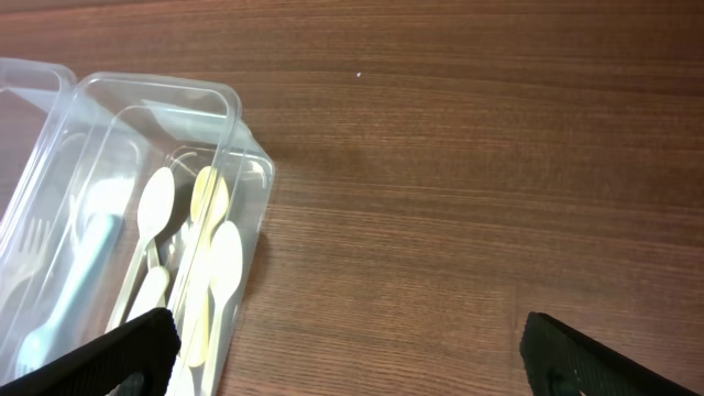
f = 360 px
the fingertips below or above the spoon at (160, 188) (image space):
Below
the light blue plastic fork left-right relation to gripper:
Left
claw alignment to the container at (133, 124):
Left 18.0 cm / up 0.3 cm
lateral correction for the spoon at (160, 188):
Left
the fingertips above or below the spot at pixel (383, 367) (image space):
Above
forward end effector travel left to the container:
22.0 cm
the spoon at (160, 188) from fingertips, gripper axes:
Left 16.3 cm / down 4.9 cm / forward 20.7 cm
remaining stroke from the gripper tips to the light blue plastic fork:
20.1 cm
